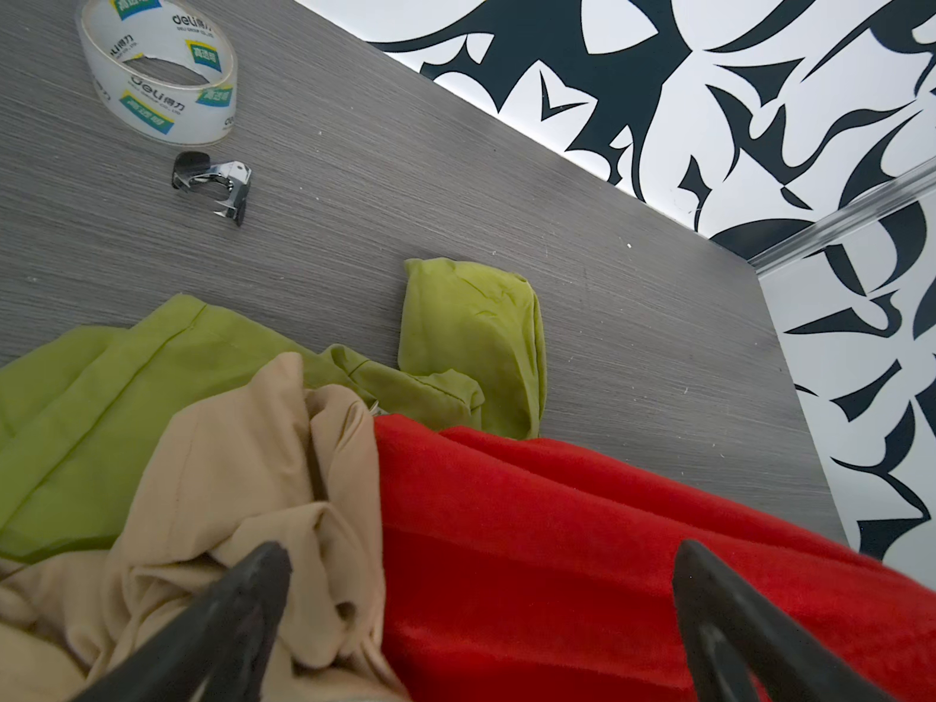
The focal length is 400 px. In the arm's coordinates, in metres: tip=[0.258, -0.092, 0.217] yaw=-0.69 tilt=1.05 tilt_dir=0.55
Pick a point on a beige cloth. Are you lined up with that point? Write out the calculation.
Beige cloth: at (12, 620)
Spot straight below the gripper: (312, 570)
Offset right in the picture ≈ -0.117 m
Offset up in the picture ≈ -0.015 m
Picture right, in the arm's axes = (cos(yaw), sin(yaw)) = (cos(-0.69), sin(-0.69)) = (0.771, -0.637)
Picture up, in the arm's axes = (-sin(yaw), cos(yaw)) = (0.637, 0.771)
Move = offset right · picture right + offset up · picture up = -0.117 · (0.771, -0.637) + (-0.015) · (0.637, 0.771) = (-0.100, 0.063) m
Target = tip + move = (0.258, -0.092) + (-0.100, 0.063) = (0.158, -0.029) m
Distance to move = √((-0.100)² + 0.063²) = 0.118 m
Lined up (within 0.02 m)? 0.118 ≥ 0.02, so no
